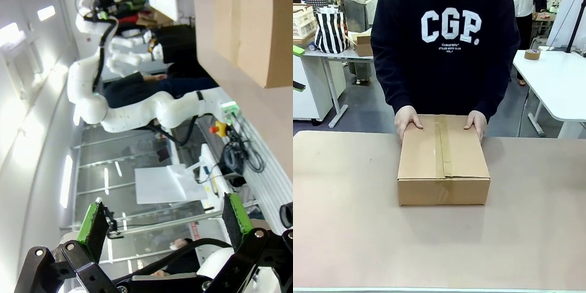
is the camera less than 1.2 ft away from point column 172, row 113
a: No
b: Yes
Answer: a
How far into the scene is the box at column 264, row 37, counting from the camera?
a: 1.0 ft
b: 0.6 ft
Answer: a
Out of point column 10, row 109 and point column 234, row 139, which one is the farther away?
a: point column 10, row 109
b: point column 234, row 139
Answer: a
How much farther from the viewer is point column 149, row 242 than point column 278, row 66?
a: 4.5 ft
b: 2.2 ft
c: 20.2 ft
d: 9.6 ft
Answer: d
